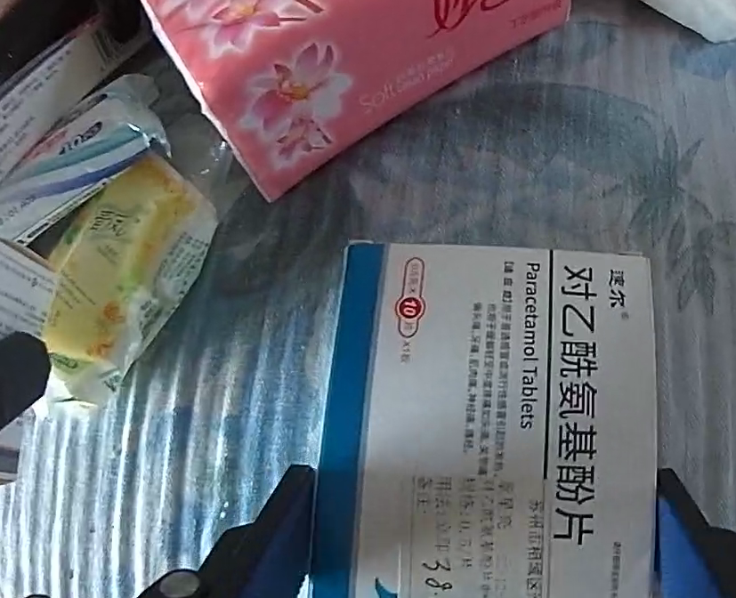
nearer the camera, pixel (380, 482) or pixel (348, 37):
Pixel (380, 482).
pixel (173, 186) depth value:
0.16 m.
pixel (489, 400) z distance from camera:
0.11 m.
